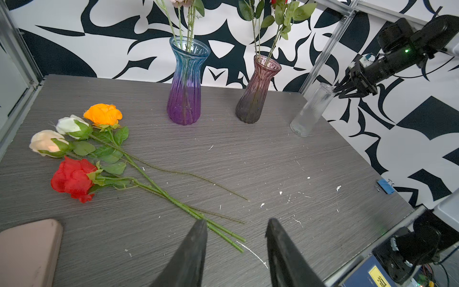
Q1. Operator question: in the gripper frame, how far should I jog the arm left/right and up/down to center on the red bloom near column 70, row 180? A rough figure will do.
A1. Left by 0.29 metres, then down by 0.10 metres

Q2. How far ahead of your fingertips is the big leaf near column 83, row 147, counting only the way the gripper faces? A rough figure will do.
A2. 0.26 metres

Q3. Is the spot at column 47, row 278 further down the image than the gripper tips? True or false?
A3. True

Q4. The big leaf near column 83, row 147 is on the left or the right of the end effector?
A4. Left

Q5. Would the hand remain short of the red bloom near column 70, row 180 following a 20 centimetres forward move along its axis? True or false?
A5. False

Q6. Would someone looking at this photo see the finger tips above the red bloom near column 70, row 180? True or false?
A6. False

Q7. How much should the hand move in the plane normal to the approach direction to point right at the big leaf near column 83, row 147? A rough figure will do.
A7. Left by 0.35 metres, then down by 0.10 metres

